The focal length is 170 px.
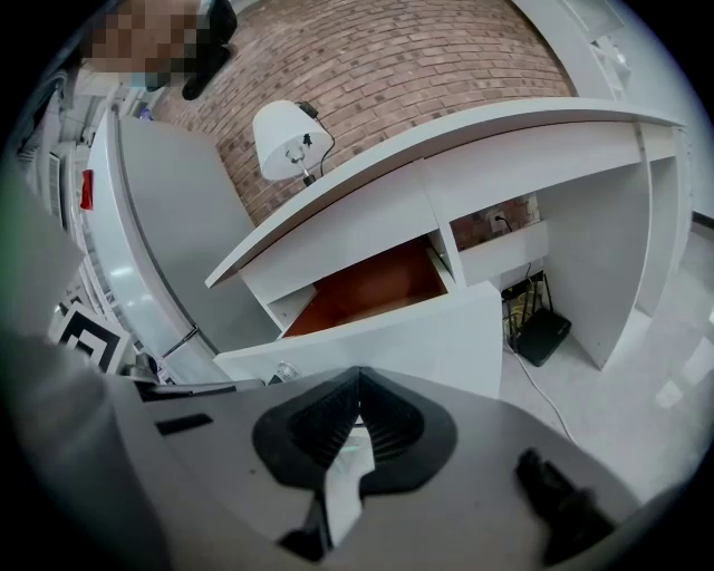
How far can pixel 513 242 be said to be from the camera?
502 mm

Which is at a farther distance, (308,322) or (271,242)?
(308,322)

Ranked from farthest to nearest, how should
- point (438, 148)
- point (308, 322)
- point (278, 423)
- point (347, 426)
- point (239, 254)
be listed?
point (308, 322) → point (239, 254) → point (438, 148) → point (347, 426) → point (278, 423)

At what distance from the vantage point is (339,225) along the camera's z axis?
0.195m

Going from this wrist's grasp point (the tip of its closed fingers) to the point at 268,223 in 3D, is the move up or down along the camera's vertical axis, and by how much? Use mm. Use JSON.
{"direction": "up", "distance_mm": 110}

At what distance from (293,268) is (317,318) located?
0.559 ft

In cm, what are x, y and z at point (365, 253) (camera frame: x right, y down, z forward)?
(0.6, -3.6, 20.6)

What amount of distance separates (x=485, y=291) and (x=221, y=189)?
0.926 meters

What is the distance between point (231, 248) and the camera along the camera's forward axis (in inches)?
21.32

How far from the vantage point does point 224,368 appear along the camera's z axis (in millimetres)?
165

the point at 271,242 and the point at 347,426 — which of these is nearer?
the point at 347,426

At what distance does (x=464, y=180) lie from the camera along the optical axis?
0.152 metres

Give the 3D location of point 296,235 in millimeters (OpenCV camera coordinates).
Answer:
(-84, -62, 211)

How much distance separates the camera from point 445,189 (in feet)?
0.523

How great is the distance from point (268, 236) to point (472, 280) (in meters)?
0.698

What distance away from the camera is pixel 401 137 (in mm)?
98

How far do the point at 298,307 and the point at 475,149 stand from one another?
1.284 ft

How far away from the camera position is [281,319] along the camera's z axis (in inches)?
11.99

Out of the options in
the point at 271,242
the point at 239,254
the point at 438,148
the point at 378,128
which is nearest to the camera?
the point at 438,148

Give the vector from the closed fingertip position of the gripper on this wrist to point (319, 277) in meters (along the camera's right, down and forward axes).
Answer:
(-0.050, -0.061, 0.128)

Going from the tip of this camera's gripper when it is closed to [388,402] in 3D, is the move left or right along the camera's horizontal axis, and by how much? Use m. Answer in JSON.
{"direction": "right", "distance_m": 0.021}

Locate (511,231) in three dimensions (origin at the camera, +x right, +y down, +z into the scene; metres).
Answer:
(0.741, -0.250, 0.644)

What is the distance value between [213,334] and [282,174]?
0.515 m

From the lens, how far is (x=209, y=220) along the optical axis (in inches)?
18.52

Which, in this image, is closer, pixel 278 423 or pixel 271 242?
pixel 278 423

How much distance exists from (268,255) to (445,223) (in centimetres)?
24.3

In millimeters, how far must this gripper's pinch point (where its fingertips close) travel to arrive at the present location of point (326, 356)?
17
